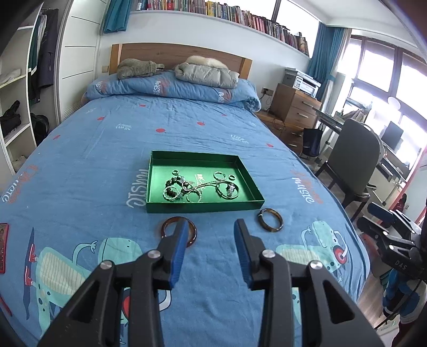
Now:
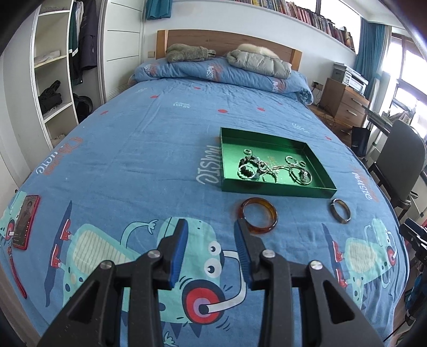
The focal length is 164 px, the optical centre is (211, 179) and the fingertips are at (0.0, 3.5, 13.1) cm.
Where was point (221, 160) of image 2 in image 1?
[148, 184]
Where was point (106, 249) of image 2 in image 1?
[63, 267]
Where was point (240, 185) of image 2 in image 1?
[163, 206]
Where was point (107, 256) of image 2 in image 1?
[64, 272]
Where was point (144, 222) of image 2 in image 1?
[87, 243]
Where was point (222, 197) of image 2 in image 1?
[148, 219]
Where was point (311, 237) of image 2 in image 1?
[233, 249]
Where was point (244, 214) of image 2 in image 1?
[165, 233]
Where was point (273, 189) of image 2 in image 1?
[196, 207]
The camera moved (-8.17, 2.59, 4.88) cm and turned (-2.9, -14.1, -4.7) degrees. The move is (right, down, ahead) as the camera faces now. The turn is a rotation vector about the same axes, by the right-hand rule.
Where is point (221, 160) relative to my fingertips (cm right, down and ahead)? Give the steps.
Match in image 1: (148, 184)
Lens distortion: too large to triangulate
Depth ~ 37.8 cm
Right of the camera = (x - centre x) * depth / focal length = (221 - 211) * 37.8 / 164 = 2.3 cm
Down from the camera = (y - centre y) * depth / focal length = (160 - 179) * 37.8 / 164 = -4.4 cm
Offset = (right, down, depth) - fingertips = (2.3, -4.4, 37.8) - (0.0, 3.5, 13.1) = (2.3, -7.9, 24.7) cm
If I closed now, would that point be between the fingertips? no
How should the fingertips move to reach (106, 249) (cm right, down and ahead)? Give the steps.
Match in image 1: (63, 267)
Lens distortion: too large to triangulate
Depth ~ 21.5 cm
Right of the camera ~ -17.6 cm
Down from the camera ~ 11.8 cm
Offset = (right, down, depth) - fingertips = (-17.6, 11.8, 21.5) - (0.0, 3.5, 13.1) = (-17.6, 8.3, 8.4) cm
If I closed now, would that point be between the fingertips? no
